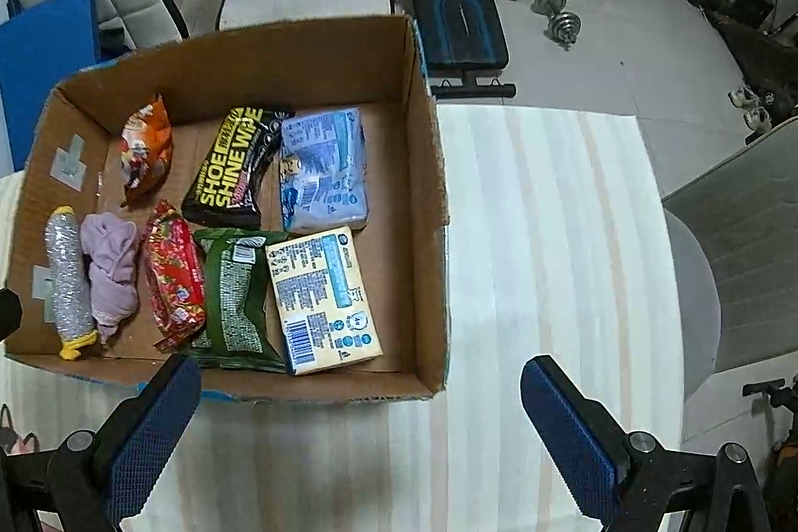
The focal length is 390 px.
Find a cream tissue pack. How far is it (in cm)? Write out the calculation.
Pixel: (325, 302)
Opposite edges: (307, 235), (337, 367)
Apparent size = √((337 − 307)² + (367 − 235)²) = 135 px
Real size ≈ 8.7 cm
Distance from the camera = focal length × real size / apparent size = 390 × 8.7 / 135 = 25.1 cm
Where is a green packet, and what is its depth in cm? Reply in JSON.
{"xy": [237, 299], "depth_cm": 25.0}
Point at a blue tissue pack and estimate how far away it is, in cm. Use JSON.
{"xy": [325, 166], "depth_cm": 28.1}
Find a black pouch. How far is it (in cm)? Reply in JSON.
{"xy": [237, 166], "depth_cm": 29.6}
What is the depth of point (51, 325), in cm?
25.4
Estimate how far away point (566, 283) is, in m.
0.294
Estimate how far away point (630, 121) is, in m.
0.325
